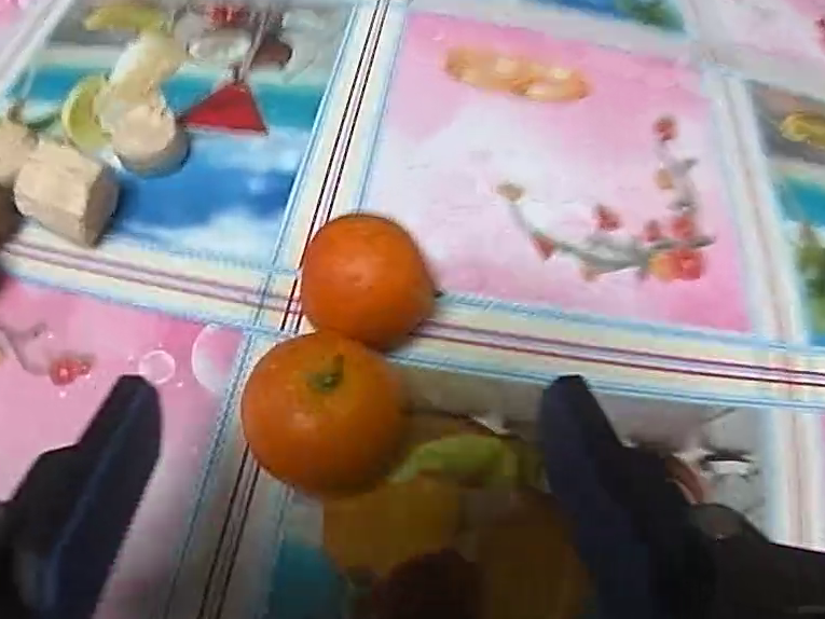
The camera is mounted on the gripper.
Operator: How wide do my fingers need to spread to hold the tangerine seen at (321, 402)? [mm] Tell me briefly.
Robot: The physical width of the tangerine seen at (321, 402) comes out to 34 millimeters.
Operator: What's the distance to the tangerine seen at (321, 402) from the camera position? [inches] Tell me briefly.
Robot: The tangerine seen at (321, 402) sits 5.1 inches from the camera.
